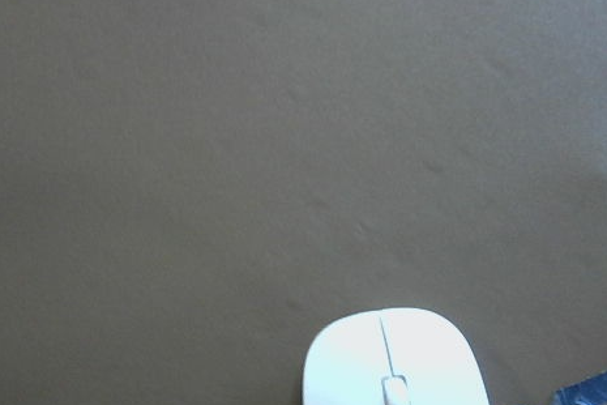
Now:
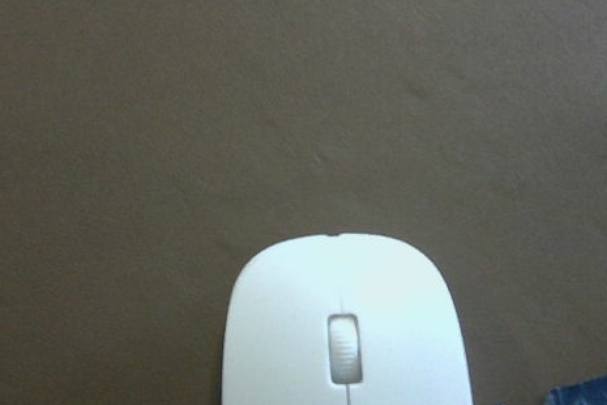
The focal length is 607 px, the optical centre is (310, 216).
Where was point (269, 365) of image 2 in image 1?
[350, 400]
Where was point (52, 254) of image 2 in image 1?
[159, 325]
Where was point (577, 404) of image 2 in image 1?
[577, 399]
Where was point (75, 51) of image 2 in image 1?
[157, 160]
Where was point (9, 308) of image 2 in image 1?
[130, 372]
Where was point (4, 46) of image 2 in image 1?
[99, 160]
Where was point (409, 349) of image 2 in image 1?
[452, 377]
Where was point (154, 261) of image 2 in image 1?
[241, 323]
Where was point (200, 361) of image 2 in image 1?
[285, 398]
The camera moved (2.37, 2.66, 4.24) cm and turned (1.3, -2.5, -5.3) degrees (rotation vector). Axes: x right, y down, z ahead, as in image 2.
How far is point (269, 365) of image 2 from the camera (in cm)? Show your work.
In image 1: (350, 400)
Lens distortion: small
Without the rotation = (350, 400) rotated by (-1.3, 2.5, 5.3) degrees = (359, 420)
Shift in x = 359 - 269 = 90 px
Pixels from centre = 359 - 310 = 49 px
Depth = (focal length * move right - pixels from centre * move ahead) / shift = (607 * 2.37 - 49 * 4.24) / 90 = (1438.59 - 207.76) / 90 = 1230.83 / 90 = 13.7 cm
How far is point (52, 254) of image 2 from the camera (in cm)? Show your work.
In image 1: (159, 325)
Lens distortion: small
Without the rotation = (159, 325) rotated by (-1.3, 2.5, 5.3) degrees = (176, 325)
Shift in x = 176 - 52 = 124 px
Pixels from centre = 176 - 310 = -134 px
Depth = (focal length * move right - pixels from centre * move ahead) / shift = (607 * 2.37 - (-134) * 4.24) / 124 = (1438.59 - (-568.16)) / 124 = 2006.75 / 124 = 16.2 cm
